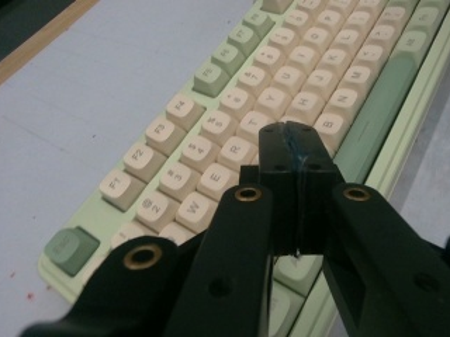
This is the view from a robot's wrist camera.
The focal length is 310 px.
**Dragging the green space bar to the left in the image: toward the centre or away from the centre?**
toward the centre

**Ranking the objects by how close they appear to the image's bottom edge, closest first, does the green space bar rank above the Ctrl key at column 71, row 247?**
no

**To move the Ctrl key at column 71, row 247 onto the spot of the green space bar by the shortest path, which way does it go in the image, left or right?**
right

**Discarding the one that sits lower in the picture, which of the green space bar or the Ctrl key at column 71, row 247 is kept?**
the green space bar

